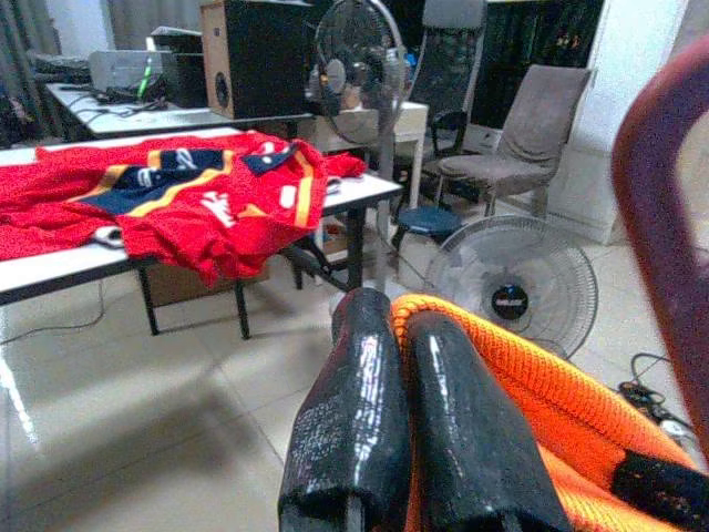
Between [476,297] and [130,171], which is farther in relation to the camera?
[476,297]

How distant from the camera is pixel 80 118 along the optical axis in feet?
4.217

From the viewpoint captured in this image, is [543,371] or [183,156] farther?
[183,156]

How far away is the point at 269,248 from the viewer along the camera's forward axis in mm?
654

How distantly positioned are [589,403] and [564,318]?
1193 mm

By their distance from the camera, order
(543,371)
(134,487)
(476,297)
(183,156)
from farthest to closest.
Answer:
(476,297) > (134,487) > (183,156) > (543,371)

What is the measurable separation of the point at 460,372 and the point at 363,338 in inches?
0.63

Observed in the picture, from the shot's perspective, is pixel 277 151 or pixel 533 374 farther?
pixel 277 151

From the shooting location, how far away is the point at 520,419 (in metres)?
0.058

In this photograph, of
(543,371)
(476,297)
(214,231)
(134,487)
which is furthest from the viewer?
(476,297)

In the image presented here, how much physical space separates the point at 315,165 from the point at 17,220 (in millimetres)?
454

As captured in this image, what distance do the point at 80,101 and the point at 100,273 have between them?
1.311 m

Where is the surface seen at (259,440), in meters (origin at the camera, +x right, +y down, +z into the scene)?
(-0.235, 0.425, 1.098)

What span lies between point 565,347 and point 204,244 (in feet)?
3.215

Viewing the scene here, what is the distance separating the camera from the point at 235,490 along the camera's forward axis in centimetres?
96.8

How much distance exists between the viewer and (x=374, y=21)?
1204mm

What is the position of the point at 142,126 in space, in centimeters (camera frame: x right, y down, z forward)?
(-57.0, -37.5, 119.4)

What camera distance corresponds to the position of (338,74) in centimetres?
128.1

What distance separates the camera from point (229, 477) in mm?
999

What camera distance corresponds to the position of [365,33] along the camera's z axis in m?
1.231

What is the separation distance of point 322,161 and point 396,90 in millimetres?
543

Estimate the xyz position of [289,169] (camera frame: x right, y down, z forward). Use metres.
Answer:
(-0.116, -0.172, 0.788)

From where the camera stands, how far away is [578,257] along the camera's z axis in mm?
1142
